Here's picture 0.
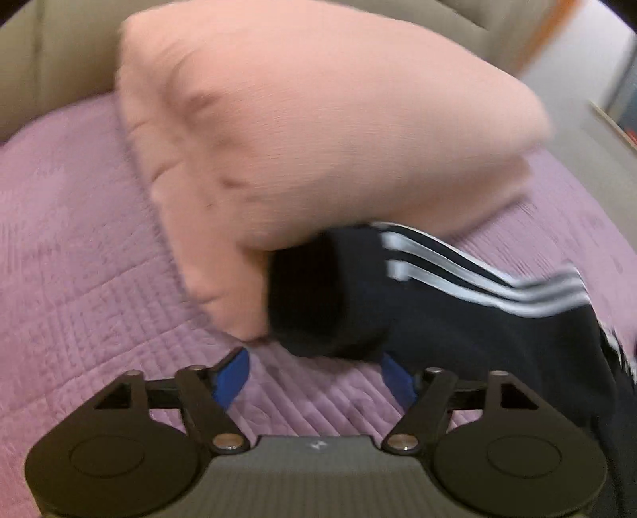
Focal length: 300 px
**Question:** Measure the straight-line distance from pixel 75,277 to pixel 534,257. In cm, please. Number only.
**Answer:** 55.4

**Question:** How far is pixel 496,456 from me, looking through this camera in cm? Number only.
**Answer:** 4.8

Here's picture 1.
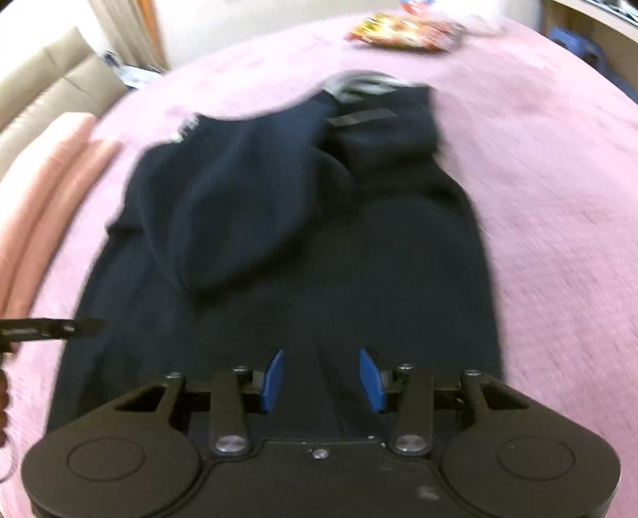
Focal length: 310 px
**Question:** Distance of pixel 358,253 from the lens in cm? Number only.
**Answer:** 26.9

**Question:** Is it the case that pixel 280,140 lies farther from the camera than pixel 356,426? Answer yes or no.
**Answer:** yes

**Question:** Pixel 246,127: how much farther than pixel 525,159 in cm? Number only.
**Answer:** 8.8

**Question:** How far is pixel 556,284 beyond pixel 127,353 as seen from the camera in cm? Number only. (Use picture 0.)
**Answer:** 9.3

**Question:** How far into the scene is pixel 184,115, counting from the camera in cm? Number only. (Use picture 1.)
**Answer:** 64.6

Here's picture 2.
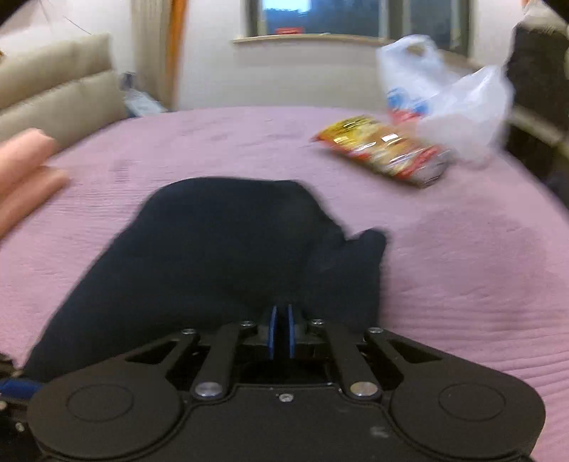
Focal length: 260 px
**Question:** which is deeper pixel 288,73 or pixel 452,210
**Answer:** pixel 288,73

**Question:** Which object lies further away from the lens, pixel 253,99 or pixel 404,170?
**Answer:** pixel 253,99

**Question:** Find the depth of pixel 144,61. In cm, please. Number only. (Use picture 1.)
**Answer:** 146.1

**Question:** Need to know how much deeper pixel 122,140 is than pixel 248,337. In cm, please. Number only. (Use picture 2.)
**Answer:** 68.9

